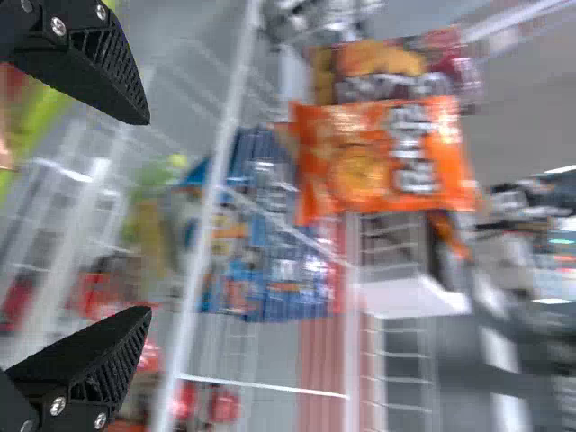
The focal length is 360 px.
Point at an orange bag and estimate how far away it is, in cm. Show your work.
Pixel: (382, 155)
Opposite edges: (298, 163), (463, 156)
Apparent span = √((463 − 298)² + (163 − 156)²) = 165 px
True span ≈ 21.4 cm
Depth = focal length × true span ÷ apparent span = 360 × 21.4 ÷ 165 = 46.7 cm
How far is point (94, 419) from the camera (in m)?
0.107
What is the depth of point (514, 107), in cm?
167.9
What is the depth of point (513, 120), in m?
1.733
